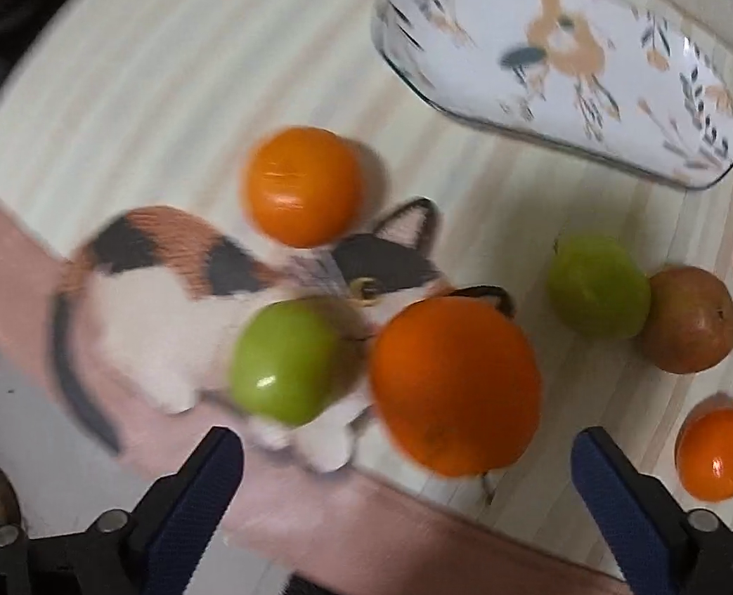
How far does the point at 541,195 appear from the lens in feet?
0.742

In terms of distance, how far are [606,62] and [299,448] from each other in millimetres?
308

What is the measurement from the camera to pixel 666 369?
0.193 meters

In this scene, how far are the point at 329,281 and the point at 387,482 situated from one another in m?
0.115

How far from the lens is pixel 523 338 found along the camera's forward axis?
17.6cm

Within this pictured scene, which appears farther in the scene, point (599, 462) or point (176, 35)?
point (176, 35)

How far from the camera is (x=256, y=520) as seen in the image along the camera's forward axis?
22.6 centimetres

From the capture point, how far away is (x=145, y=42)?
26.3 cm

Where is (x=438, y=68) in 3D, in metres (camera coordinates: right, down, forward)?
(0.040, -0.134, 0.224)

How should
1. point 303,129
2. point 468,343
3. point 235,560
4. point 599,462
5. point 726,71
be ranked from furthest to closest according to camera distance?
1. point 235,560
2. point 726,71
3. point 303,129
4. point 468,343
5. point 599,462

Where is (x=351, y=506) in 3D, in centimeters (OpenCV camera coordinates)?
(-1.0, 11.6, 22.1)

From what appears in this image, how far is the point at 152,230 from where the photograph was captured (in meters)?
0.246

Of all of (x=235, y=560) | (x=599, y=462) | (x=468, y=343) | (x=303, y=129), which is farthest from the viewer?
(x=235, y=560)

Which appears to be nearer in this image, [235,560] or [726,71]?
[726,71]

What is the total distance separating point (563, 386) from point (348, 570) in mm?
165

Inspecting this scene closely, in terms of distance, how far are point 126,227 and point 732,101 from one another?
1.479ft

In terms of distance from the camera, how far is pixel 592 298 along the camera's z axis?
17.8 cm

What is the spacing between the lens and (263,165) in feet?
0.635

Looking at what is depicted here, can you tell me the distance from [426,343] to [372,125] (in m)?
0.141

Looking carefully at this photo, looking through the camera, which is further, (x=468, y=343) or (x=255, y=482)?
(x=255, y=482)

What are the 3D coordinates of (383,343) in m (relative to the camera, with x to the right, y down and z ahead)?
(0.007, 0.019, 0.179)

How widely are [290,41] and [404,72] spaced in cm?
9.4

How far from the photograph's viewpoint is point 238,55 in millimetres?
253
